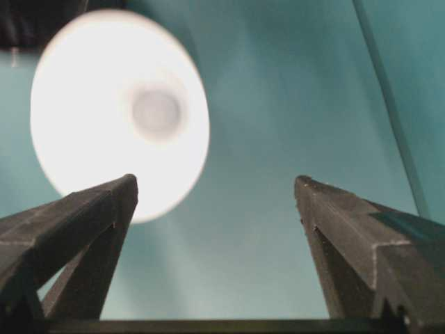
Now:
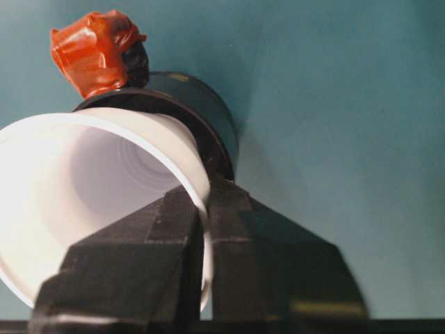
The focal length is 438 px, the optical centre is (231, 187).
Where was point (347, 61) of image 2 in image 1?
out of view
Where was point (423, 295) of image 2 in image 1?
[328, 154]
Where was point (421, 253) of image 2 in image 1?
[315, 106]
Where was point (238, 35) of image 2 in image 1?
out of view
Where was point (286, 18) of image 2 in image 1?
out of view
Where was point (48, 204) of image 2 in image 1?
out of view
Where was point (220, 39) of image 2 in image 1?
out of view
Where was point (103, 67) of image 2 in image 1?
out of view
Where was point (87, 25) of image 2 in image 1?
out of view
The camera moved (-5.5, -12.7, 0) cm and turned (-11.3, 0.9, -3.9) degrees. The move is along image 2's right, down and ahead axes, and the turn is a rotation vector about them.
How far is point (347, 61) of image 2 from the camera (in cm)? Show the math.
Same point in image 1: out of view, so can't triangulate
Depth: about 20.0 cm
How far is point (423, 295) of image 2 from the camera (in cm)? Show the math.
Same point in image 1: (328, 154)
Lens distortion: small
Without the rotation = (328, 154) rotated by (11.3, -0.9, 3.9) degrees = (329, 72)
Parallax in y = 72 - 295 = -223 px
Pixels from centre = 72 - 187 = -115 px
Depth = (focal length * move down - pixels from centre * move ahead) / parallax = (438 * (-12.7) - (-115) * 0) / (-223) = (-5562.6 - 0) / (-223) = -5562.6 / (-223) = 24.9 cm
